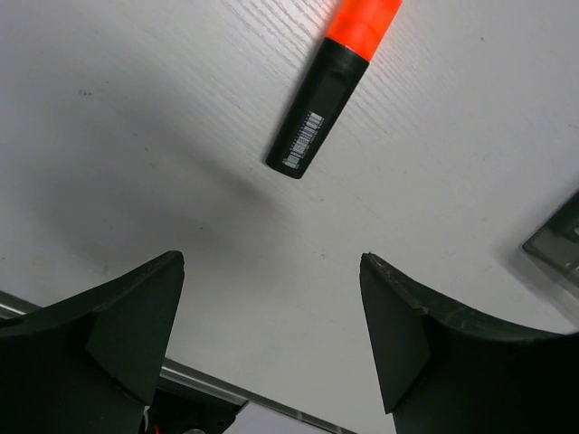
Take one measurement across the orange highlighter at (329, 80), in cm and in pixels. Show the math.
True size ≈ 2.6 cm
Endpoints: (308, 69), (352, 92)
Size in the image = √((352 - 308)² + (92 - 69)²) = 50 px
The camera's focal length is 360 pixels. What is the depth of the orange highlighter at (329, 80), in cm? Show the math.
Depth = focal length × true size / size in the image = 360 × 2.6 / 50 = 18.7 cm
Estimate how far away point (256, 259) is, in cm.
23.9
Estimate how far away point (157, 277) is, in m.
0.12
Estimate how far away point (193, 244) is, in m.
0.23
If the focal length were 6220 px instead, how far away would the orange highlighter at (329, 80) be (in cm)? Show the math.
Depth = focal length × true size / size in the image = 6220 × 2.6 / 50 = 323.4 cm
